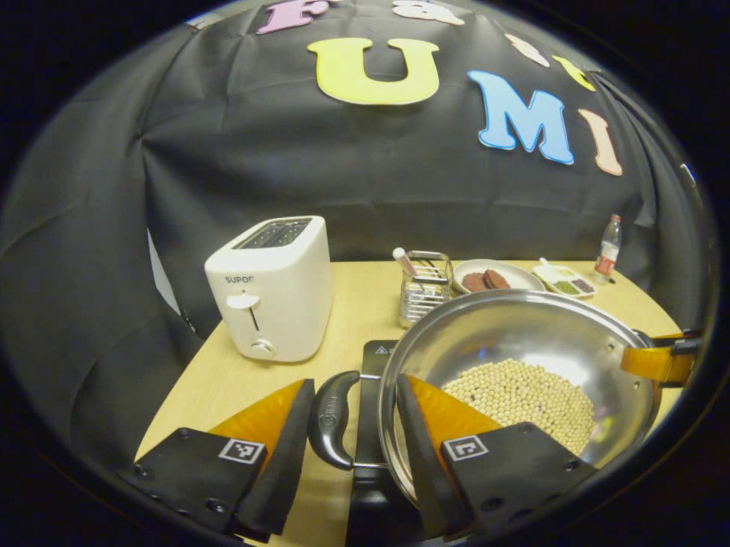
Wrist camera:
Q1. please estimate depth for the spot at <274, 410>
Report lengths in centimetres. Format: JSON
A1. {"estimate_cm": 9.5}

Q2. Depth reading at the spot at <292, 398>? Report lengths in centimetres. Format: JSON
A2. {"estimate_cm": 11.0}

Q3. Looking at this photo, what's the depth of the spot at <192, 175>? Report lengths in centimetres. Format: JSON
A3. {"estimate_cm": 47.2}

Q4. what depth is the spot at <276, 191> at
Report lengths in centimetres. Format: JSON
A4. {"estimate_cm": 53.2}

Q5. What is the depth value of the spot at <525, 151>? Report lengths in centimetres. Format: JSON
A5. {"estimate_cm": 49.8}

